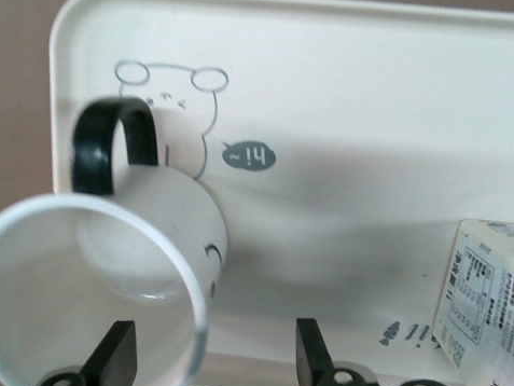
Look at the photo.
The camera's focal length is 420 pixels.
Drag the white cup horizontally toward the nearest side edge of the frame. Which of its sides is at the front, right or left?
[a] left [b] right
[a]
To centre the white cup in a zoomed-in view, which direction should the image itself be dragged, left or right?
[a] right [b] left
[a]
